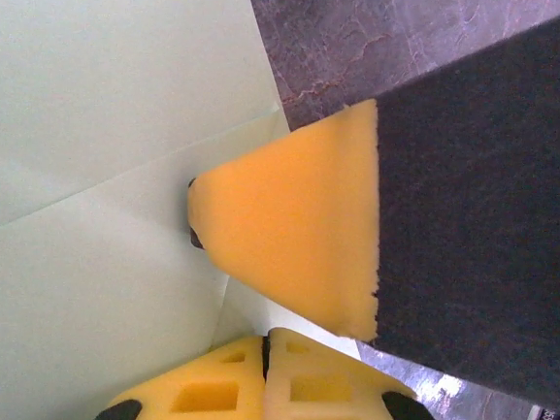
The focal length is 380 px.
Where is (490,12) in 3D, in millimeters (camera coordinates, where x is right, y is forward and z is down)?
(98, 179, -92)

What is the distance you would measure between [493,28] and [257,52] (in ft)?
0.50

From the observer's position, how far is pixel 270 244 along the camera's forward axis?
0.06 meters

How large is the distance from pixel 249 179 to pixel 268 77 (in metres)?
0.04

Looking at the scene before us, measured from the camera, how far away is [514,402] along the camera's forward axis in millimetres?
256

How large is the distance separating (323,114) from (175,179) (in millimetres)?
48

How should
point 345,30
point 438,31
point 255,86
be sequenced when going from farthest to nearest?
point 438,31 → point 345,30 → point 255,86

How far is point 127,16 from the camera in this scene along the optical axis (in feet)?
0.22

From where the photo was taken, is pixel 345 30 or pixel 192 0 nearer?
pixel 192 0

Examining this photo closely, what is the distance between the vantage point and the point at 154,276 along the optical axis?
0.244 ft

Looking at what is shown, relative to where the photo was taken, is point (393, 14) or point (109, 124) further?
point (393, 14)

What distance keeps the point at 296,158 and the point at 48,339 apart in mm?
51

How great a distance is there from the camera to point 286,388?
6.6cm

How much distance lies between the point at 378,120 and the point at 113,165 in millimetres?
46

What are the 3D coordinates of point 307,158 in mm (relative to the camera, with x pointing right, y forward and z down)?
(4, 55, -7)

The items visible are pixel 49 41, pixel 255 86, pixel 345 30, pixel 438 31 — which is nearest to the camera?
pixel 49 41

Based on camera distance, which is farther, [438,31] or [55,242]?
[438,31]

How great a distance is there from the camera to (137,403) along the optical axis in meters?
0.06

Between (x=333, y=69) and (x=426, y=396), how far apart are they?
0.14 meters

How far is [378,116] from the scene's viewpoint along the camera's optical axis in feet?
0.17

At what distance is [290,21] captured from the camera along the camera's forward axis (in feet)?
0.31

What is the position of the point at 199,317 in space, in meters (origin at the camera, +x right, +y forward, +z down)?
(-0.018, 0.082, 0.023)

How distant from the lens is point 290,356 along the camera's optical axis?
0.08m
